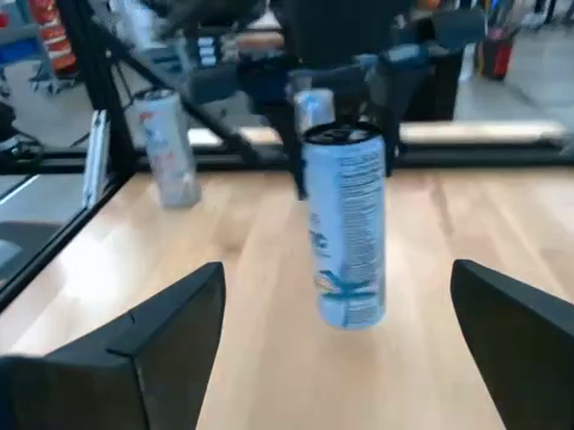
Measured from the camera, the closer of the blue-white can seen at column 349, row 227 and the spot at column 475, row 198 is the blue-white can seen at column 349, row 227.
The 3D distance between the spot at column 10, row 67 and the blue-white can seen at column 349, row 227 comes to 4.419 m.
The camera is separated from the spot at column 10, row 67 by 3.591 m.
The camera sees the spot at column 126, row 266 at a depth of 0.453 m.
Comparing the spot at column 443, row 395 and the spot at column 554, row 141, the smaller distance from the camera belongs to the spot at column 443, row 395.
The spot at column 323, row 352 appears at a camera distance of 0.333 m.
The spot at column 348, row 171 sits 0.236 m from the camera.
